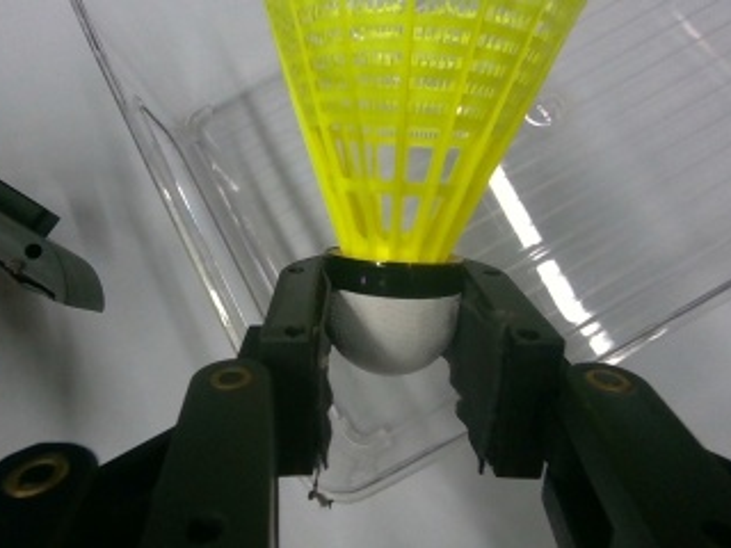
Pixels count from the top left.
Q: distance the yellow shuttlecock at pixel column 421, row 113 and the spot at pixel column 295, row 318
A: 0.033 metres.
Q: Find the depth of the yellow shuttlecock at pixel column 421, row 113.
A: 0.067 metres.
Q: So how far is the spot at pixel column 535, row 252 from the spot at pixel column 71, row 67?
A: 0.216 metres.
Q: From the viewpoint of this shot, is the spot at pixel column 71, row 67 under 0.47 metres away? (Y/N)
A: Y.
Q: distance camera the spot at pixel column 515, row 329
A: 0.071 metres.
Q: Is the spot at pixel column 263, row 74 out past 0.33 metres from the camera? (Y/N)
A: N.
